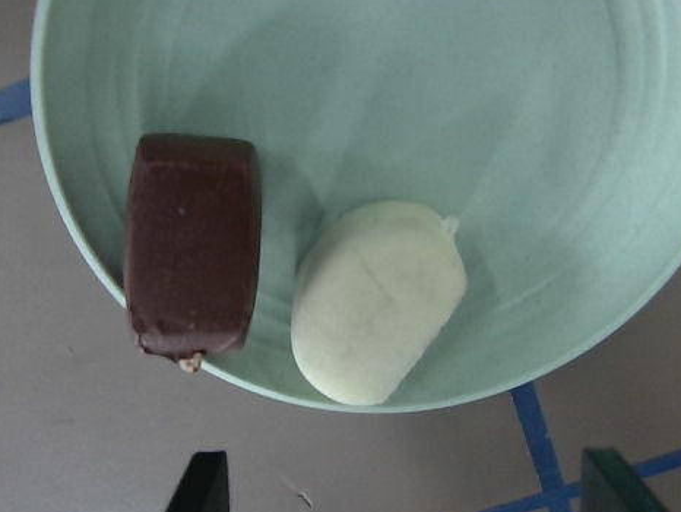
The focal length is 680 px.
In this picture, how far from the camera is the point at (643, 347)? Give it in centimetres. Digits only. 26.4
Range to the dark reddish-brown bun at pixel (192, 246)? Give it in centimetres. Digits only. 18.2
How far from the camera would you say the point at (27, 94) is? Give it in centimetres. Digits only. 20.2
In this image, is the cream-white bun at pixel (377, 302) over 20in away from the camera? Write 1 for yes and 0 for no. 0
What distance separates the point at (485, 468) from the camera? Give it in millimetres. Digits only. 294
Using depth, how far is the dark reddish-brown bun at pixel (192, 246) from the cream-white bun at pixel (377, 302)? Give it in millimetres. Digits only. 56
